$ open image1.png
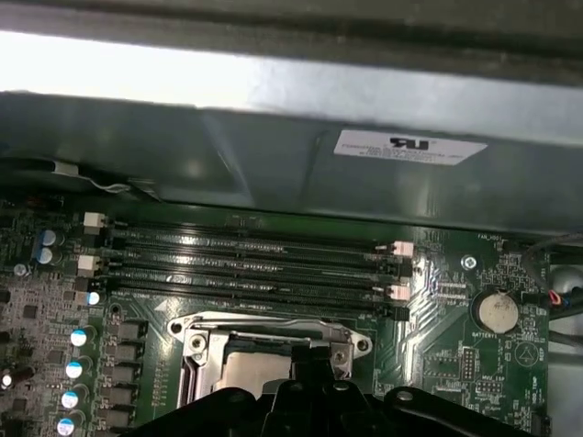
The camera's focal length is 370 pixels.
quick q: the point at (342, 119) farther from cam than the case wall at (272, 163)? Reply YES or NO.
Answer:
NO.
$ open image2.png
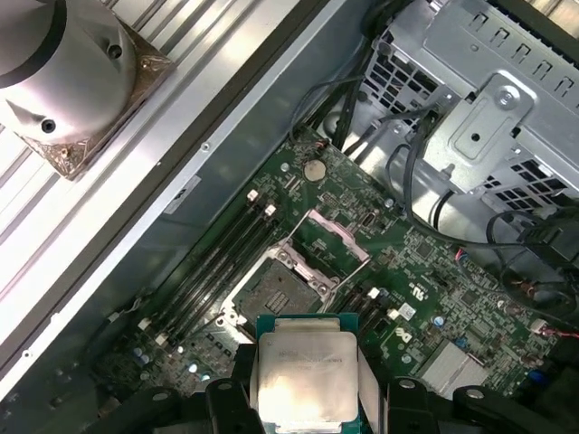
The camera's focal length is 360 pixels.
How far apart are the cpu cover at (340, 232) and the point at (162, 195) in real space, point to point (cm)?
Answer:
18.2 centimetres.
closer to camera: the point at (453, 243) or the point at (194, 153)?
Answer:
The point at (194, 153).
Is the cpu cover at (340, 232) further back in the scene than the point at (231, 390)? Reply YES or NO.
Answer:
YES.
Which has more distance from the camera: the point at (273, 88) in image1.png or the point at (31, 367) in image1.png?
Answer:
The point at (31, 367) in image1.png.
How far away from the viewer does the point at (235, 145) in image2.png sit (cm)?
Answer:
23.0 centimetres.
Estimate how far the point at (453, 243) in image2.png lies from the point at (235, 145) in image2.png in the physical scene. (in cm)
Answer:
21.2 centimetres.
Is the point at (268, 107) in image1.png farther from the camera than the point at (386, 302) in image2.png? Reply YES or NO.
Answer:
NO.
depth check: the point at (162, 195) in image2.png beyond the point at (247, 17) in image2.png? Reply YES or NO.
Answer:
NO.
